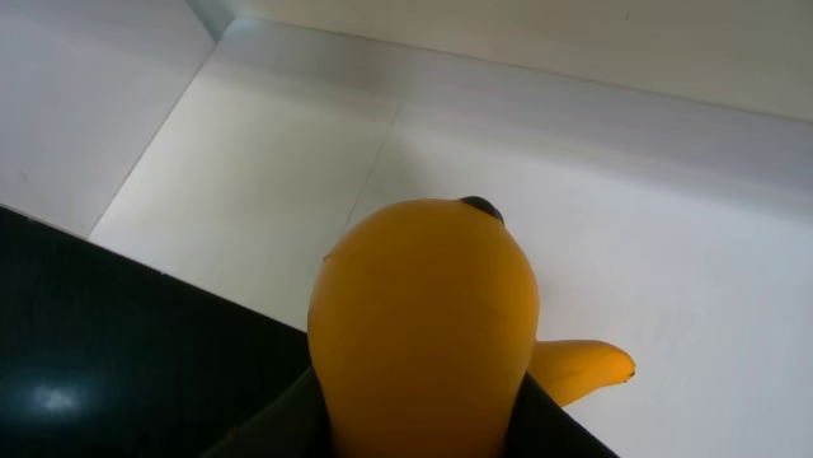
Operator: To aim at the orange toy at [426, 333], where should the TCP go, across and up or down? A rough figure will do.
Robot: In its own frame, the gripper should go toward the orange toy at [426, 333] by 1 cm right and 3 cm up.
